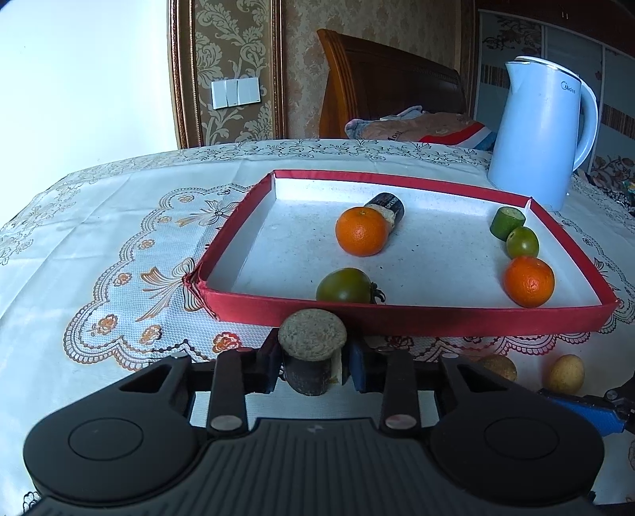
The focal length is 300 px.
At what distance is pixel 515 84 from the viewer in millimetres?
309

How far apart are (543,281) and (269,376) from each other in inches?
7.92

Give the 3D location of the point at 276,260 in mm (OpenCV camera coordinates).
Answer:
(-30, -3, 237)

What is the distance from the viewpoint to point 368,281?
0.569 feet

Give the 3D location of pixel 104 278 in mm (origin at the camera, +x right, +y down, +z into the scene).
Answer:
(-186, 12, 217)

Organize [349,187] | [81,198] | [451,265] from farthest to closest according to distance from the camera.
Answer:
1. [81,198]
2. [349,187]
3. [451,265]

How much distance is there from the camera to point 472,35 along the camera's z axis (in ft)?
6.694

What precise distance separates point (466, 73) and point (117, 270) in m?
3.229

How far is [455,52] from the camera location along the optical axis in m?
1.957

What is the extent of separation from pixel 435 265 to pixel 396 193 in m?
0.112

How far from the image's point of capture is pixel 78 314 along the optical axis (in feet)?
0.591

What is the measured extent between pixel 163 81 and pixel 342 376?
0.867 m

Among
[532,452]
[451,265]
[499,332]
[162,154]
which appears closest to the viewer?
[532,452]

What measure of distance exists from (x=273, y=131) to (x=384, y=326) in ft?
3.225

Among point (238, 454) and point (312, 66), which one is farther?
point (312, 66)

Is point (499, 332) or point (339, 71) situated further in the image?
point (339, 71)

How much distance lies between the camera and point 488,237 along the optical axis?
0.267 m

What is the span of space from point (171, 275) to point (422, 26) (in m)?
2.202

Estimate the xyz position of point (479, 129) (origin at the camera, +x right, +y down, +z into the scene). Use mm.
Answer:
(1031, -837, 1507)

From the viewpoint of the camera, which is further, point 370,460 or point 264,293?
point 264,293

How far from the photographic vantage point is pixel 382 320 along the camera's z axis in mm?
160

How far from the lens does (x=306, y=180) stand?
311mm

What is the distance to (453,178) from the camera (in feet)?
1.347
